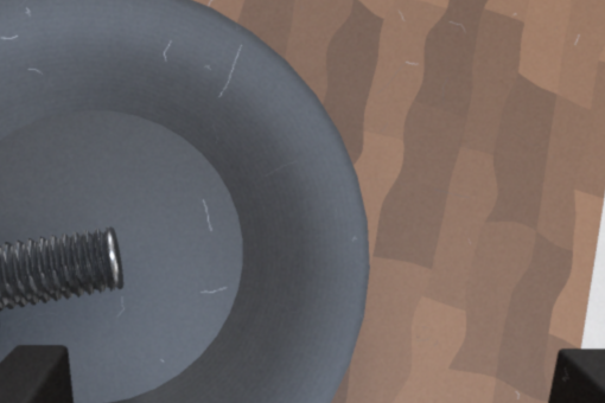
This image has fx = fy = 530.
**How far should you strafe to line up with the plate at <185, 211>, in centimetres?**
2.9 cm left

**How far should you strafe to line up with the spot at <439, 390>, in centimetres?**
4.6 cm right

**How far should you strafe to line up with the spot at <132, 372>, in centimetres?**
4.2 cm left

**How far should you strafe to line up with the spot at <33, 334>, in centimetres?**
6.8 cm left

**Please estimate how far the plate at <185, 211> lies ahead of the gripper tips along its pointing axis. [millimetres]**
around 72 mm

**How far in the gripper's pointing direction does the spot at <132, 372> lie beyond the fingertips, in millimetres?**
around 50 mm

